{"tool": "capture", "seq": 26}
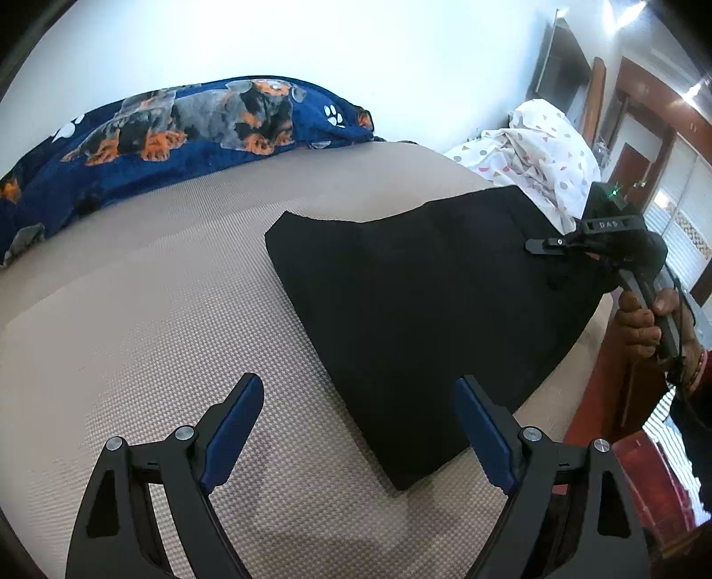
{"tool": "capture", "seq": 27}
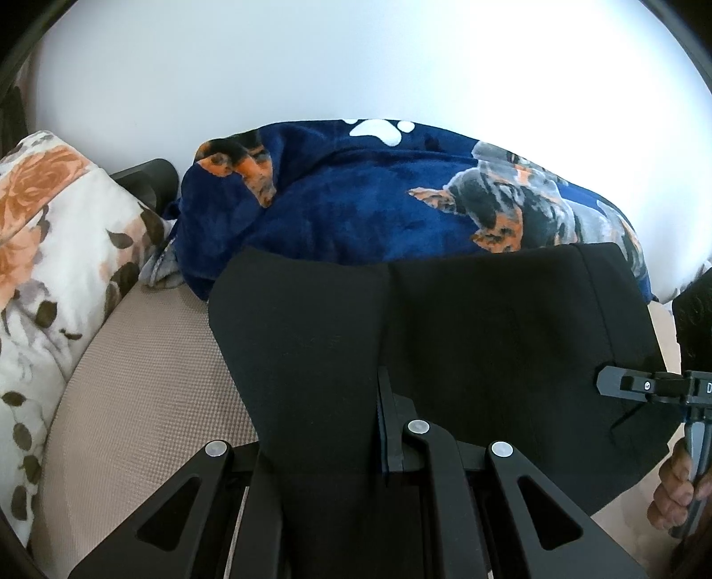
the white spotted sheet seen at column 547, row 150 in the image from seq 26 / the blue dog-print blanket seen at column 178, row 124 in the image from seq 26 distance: 1088 millimeters
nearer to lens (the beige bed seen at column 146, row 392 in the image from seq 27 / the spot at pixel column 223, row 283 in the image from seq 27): the spot at pixel column 223, row 283 in the image from seq 27
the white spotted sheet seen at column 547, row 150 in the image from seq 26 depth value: 732 millimeters
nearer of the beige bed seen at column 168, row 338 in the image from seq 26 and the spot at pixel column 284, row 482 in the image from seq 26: the spot at pixel column 284, row 482 in the image from seq 26
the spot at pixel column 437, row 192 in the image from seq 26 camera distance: 461 millimeters
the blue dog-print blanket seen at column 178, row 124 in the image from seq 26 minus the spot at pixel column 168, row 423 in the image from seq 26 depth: 175 millimeters
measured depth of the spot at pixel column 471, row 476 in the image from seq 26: 143 millimeters
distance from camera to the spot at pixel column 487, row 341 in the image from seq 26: 194 millimeters
